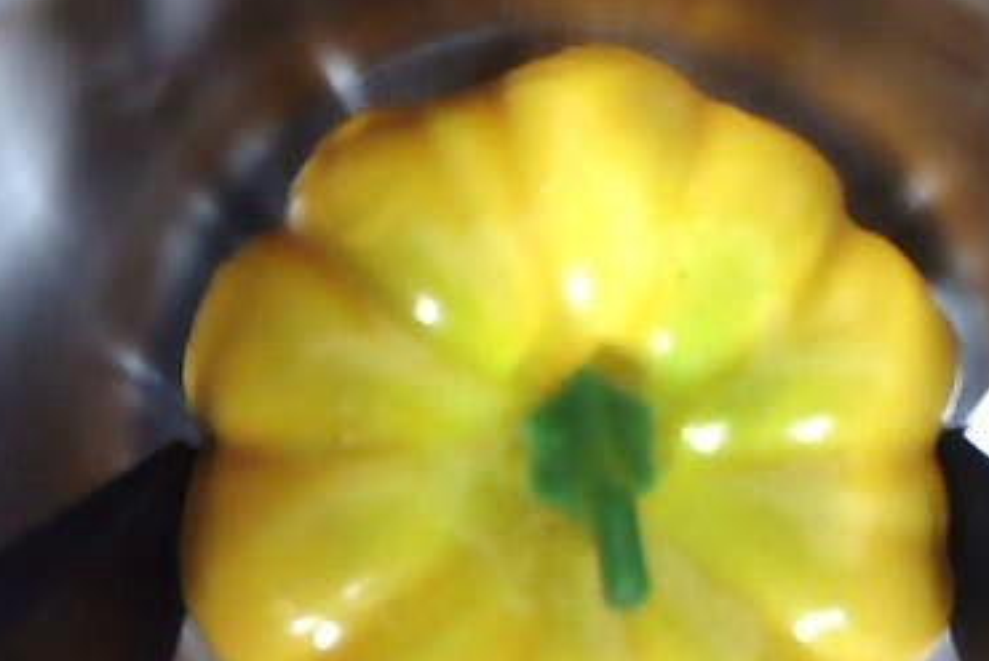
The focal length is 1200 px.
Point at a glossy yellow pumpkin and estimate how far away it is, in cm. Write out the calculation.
Pixel: (573, 429)
Opposite edges: (211, 435), (930, 445)
Span in pixels = √((930 − 211)² + (445 − 435)²) = 719 px
Real span ≈ 6.2 cm
Distance from the camera = focal length × real span ÷ span in pixels = 1200 × 6.2 ÷ 719 = 10.3 cm
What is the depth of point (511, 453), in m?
0.10
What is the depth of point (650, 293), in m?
0.10
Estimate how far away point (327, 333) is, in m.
0.10
